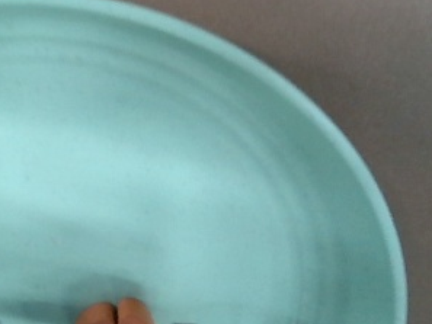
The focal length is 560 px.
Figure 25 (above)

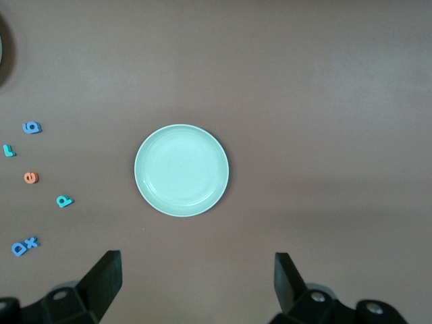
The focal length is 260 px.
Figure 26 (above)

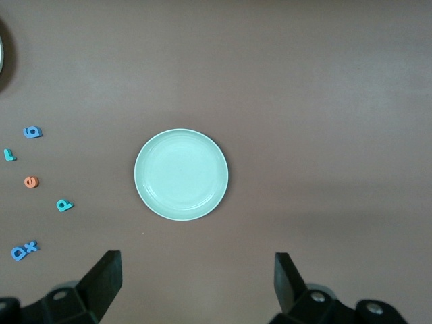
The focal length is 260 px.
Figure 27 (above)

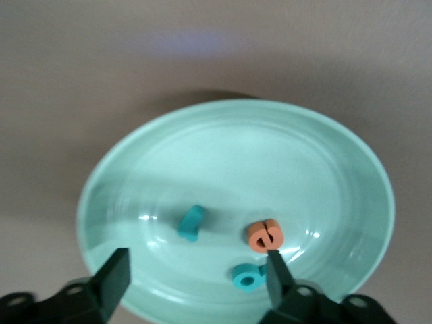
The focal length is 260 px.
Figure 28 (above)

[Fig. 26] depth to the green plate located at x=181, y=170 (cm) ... 56.9
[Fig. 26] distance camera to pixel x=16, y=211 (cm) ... 59.8
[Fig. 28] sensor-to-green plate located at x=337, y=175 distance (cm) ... 16.6
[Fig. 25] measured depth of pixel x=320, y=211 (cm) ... 15.4
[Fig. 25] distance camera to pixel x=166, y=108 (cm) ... 14.2
